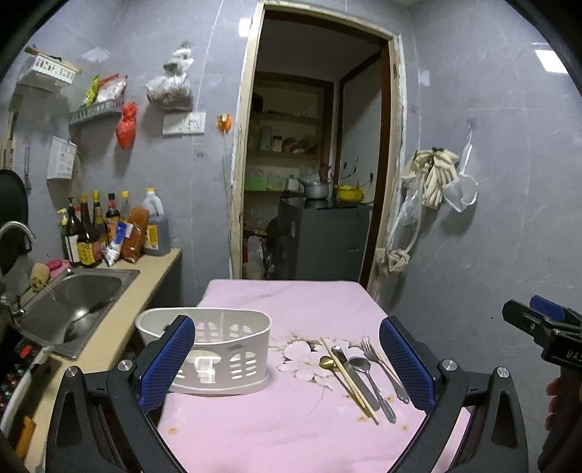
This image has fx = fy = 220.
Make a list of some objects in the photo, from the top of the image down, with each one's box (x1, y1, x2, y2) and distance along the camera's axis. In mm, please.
- red plastic bag: [116, 101, 137, 150], 565 mm
- yellow pot: [335, 185, 364, 202], 1432 mm
- clear plastic jug: [143, 188, 171, 256], 718 mm
- dark glass bottle: [92, 190, 109, 252], 630 mm
- dark glass bottle: [105, 193, 120, 241], 679 mm
- white plastic basket: [135, 307, 271, 395], 259 mm
- silver fork: [362, 336, 410, 404], 408 mm
- wooden chopstick: [320, 338, 379, 425], 259 mm
- gold spoon: [319, 355, 367, 416], 362 mm
- silver spoon: [349, 357, 396, 424], 362 mm

